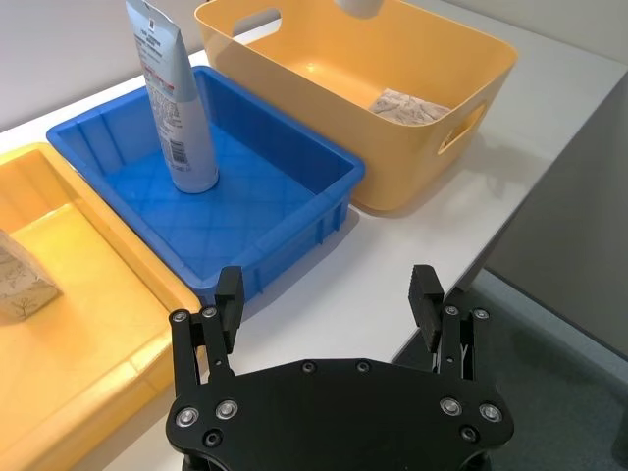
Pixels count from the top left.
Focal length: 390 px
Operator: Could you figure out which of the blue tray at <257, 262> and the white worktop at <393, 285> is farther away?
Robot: The more distant is the white worktop.
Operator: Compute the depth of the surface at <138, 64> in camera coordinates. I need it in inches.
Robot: Roughly 21.2 inches.
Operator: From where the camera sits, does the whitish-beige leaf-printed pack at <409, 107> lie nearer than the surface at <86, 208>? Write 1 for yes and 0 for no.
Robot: 0
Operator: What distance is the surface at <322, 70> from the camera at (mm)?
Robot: The camera is 552 millimetres from the surface at <322, 70>.
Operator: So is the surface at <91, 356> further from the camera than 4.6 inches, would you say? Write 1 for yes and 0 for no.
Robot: 1
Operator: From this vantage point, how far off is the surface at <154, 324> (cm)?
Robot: I'd say 31.5 centimetres.
